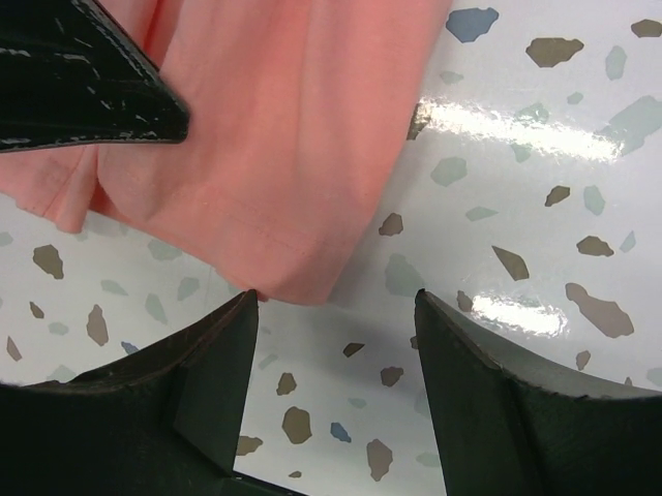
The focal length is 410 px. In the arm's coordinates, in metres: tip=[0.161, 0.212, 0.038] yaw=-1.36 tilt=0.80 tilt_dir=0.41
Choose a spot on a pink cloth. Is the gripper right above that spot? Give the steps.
Pink cloth: pixel (300, 88)
Going straight down, the gripper lands at: (349, 289)
Offset right in the image ≈ -0.014 m
Offset up in the image ≈ 0.079 m
Image right, in the arm's axes = (cos(yaw), sin(yaw)) = (cos(-1.36), sin(-1.36)) = (0.209, -0.978)
Image up, in the arm's axes = (-sin(yaw), cos(yaw)) = (0.978, 0.209)
Move = offset right · image right + offset up · image up = -0.014 · (0.209, -0.978) + 0.079 · (0.978, 0.209) = (0.074, 0.030) m
Goal = tip + move = (0.161, 0.212) + (0.074, 0.030) = (0.235, 0.242) m
Distance to move = √(0.074² + 0.030²) = 0.080 m
Lined up (within 0.02 m)? 0.080 ≥ 0.02, so no
